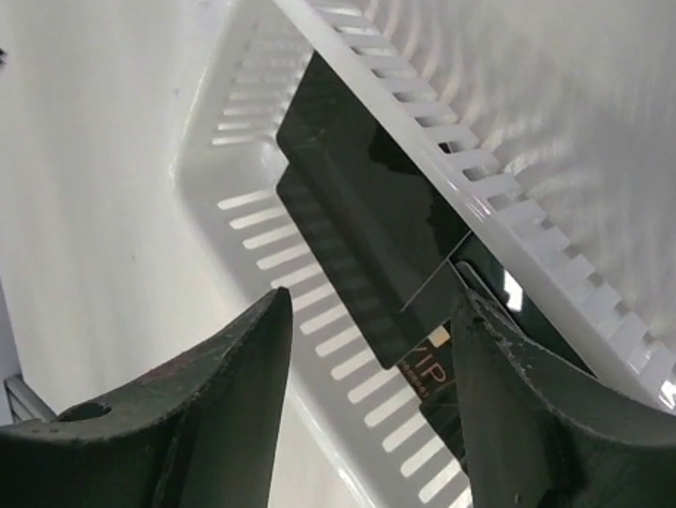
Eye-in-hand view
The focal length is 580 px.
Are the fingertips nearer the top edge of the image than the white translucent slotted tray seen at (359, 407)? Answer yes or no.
yes
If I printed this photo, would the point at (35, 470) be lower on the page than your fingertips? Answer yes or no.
yes
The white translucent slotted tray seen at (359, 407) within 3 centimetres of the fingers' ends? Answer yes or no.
no
